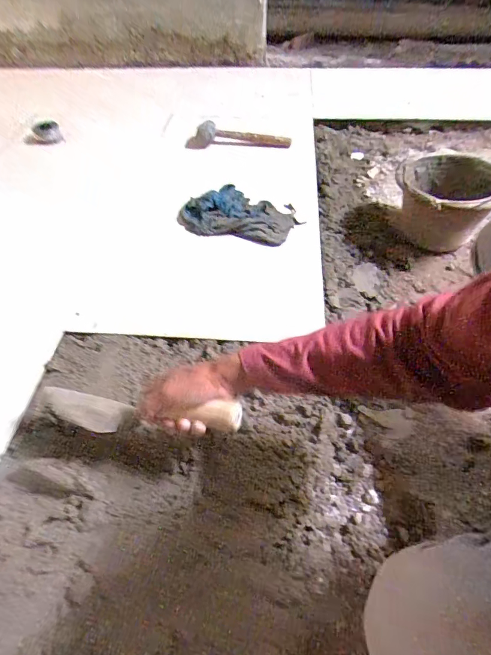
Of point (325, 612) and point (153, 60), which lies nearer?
point (325, 612)

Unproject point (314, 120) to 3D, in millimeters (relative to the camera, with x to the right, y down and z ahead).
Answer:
(270, -809, 1527)

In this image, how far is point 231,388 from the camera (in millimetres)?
479

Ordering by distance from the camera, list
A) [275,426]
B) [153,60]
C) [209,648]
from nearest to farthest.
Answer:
[209,648]
[275,426]
[153,60]

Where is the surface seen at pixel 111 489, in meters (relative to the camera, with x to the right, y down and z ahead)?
(-0.191, 0.230, 0.556)

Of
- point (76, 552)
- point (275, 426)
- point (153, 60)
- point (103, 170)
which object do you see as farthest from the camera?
point (153, 60)

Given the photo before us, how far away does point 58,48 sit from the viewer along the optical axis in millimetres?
2006

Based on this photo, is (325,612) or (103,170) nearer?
(325,612)

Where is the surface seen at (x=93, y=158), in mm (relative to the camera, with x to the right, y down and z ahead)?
(-512, -569, 1321)

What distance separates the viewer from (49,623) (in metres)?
0.46

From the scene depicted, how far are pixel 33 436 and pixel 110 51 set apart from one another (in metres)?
2.06

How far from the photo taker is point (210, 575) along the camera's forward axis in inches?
19.40

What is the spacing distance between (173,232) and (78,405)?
587 mm

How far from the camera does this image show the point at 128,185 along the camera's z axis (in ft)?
4.43

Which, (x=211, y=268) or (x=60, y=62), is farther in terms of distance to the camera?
(x=60, y=62)

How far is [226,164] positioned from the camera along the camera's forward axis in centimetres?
137.5

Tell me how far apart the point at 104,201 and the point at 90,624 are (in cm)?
118.5

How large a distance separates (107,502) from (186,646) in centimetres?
19.9

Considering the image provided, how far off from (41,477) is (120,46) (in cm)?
209.9

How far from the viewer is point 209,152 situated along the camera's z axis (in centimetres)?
130.9

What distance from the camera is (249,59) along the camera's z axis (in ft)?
6.38

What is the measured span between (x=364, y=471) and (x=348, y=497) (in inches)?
2.01

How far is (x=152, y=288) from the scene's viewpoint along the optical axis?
1.12 m
